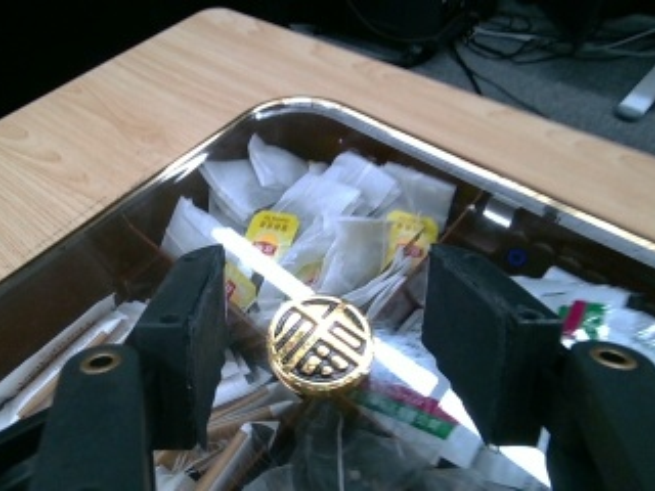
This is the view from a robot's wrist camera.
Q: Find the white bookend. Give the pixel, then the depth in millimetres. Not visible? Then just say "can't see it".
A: can't see it
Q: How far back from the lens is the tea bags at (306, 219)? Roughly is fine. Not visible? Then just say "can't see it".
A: approx. 207 mm
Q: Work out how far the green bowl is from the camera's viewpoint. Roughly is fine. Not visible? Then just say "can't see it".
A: can't see it
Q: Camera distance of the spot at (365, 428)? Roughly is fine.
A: approx. 148 mm
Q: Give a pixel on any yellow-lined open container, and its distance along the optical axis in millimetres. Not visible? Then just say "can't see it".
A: can't see it
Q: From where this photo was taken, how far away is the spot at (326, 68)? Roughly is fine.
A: approx. 386 mm
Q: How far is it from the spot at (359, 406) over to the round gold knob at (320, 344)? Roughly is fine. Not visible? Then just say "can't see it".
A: approx. 33 mm
